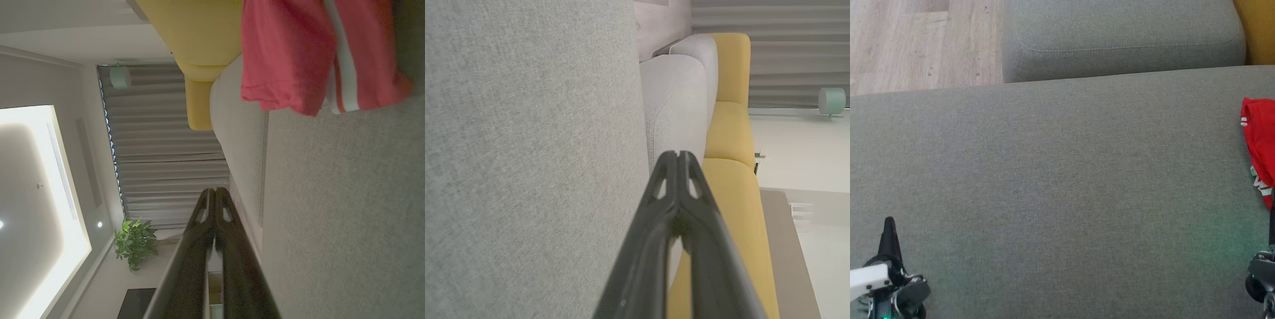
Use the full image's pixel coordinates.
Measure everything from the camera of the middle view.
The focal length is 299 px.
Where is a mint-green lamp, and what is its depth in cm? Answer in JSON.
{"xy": [831, 100], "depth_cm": 307.5}
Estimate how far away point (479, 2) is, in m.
0.128
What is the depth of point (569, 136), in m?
0.200
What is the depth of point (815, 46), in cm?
342.1
